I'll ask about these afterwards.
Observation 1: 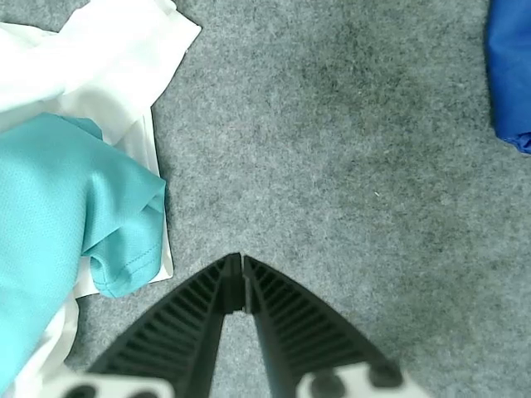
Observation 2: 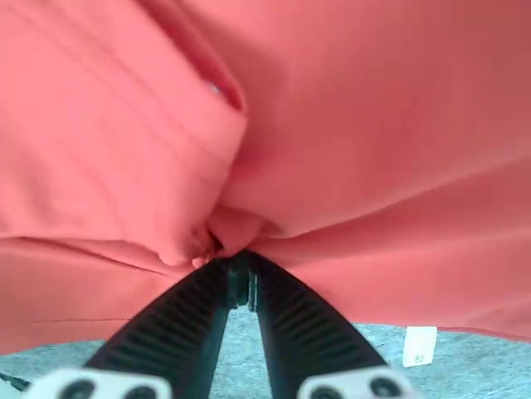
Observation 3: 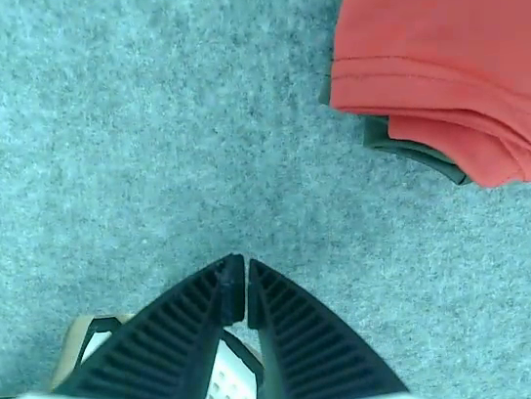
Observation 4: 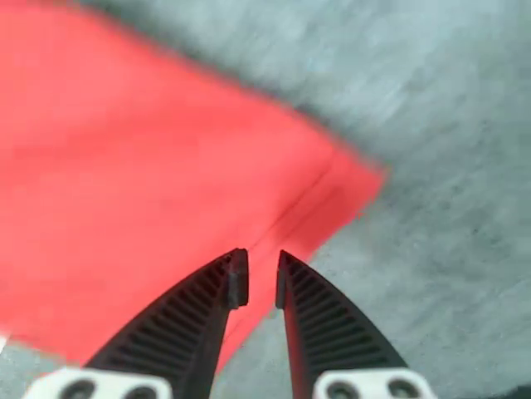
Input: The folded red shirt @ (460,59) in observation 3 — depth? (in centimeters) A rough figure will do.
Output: 16 cm
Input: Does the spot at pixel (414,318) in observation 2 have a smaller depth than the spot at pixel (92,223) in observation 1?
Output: yes
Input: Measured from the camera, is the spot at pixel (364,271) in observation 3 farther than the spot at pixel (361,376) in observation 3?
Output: yes
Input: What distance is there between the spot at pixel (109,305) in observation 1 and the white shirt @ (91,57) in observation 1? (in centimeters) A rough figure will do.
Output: 16 cm
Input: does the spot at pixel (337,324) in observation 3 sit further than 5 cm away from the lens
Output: yes
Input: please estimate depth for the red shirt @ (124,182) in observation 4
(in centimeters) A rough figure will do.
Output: 14 cm
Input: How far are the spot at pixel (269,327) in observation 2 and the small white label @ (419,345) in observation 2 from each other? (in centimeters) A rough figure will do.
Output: 13 cm
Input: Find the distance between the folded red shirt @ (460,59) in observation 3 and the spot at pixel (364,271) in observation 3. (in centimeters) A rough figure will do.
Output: 12 cm
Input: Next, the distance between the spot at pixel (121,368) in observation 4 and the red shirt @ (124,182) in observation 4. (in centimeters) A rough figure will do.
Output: 8 cm
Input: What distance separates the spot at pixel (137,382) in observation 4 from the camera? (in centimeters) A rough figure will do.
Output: 7 cm
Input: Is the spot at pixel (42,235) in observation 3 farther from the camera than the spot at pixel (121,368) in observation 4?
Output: yes
